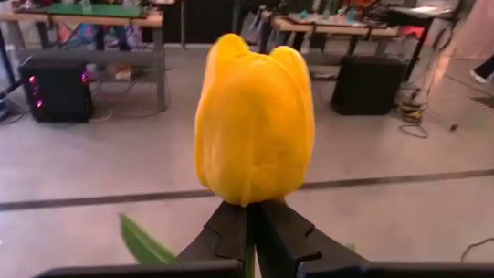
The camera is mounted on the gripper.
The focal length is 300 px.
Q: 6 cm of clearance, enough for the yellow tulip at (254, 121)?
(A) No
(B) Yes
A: B
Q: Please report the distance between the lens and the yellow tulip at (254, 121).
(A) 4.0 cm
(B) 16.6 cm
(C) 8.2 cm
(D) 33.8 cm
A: C
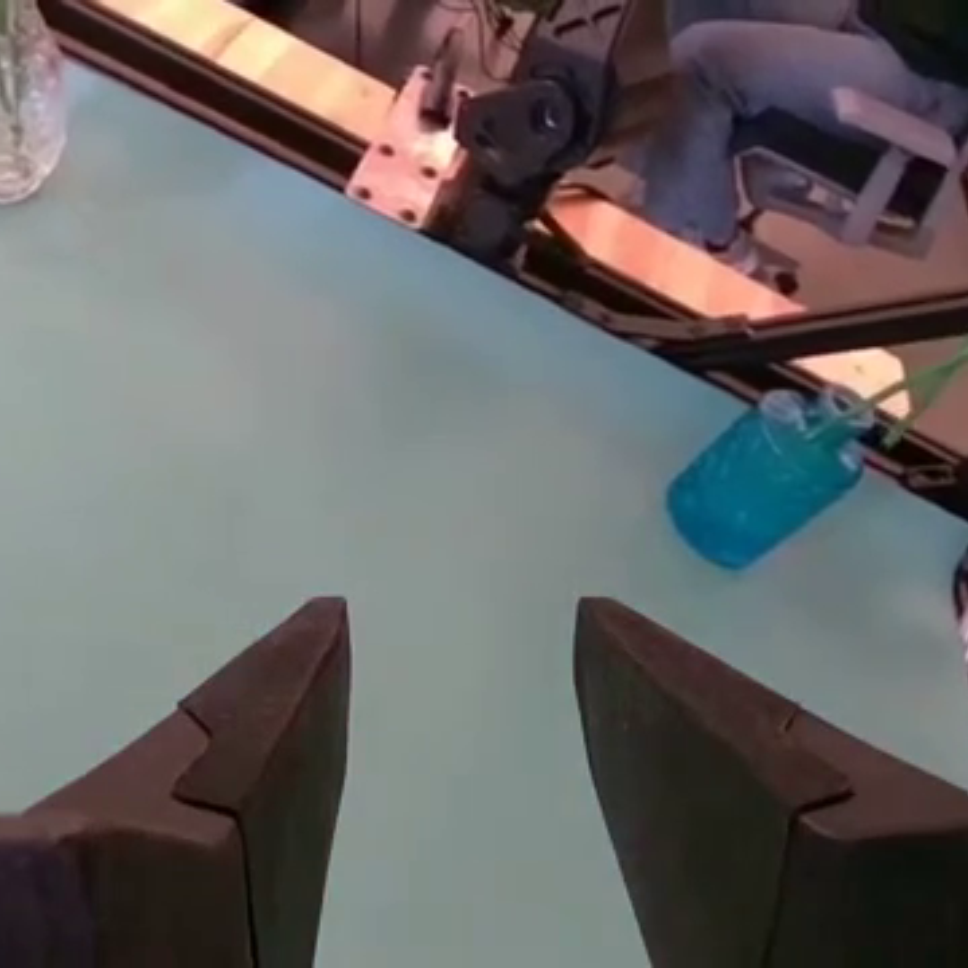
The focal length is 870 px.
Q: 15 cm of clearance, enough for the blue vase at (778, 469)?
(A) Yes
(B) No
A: A
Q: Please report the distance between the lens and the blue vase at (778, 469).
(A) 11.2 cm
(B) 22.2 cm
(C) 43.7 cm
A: C
